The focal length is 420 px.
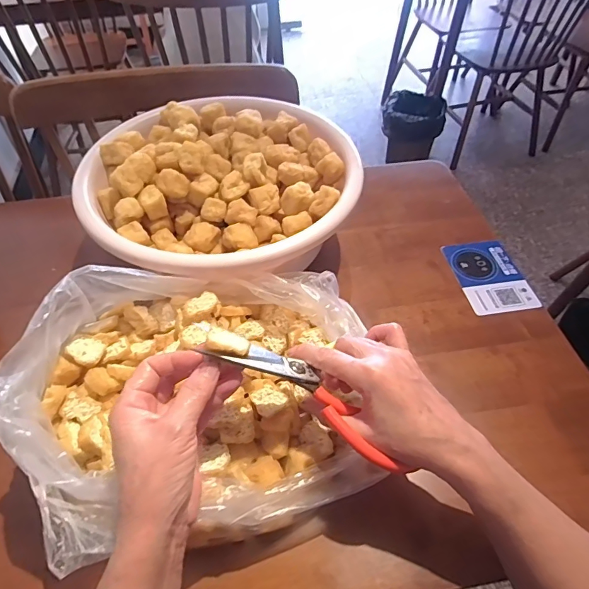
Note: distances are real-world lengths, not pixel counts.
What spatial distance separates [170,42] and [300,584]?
4.715 feet

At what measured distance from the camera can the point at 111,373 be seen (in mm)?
383

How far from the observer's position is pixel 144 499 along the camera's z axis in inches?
9.64

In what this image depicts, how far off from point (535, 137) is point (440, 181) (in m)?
1.96

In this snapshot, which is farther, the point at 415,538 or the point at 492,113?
the point at 492,113

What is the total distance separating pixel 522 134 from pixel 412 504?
2504 millimetres

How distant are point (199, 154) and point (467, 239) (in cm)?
39.7

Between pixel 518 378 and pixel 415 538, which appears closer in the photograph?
pixel 415 538

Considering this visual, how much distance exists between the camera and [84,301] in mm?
379

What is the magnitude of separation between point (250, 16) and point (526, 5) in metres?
1.33

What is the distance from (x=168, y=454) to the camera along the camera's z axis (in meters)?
0.26

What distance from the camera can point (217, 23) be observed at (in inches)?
44.66

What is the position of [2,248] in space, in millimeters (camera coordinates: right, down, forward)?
(-412, -64, 594)

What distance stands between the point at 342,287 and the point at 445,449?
0.31m

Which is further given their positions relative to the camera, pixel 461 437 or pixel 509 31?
pixel 509 31

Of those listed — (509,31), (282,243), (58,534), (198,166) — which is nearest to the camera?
(58,534)

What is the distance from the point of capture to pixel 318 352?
0.34 m

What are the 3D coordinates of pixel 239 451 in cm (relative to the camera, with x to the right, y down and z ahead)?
(-4.8, 13.9, 37.2)

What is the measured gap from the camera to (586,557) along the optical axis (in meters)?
0.30

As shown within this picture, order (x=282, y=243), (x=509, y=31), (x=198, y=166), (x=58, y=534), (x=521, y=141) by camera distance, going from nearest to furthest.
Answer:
(x=58, y=534), (x=282, y=243), (x=198, y=166), (x=509, y=31), (x=521, y=141)

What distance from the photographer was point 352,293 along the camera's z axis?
0.57 m

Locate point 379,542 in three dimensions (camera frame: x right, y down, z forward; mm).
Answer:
(77, 225, 379)

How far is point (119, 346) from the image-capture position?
402mm
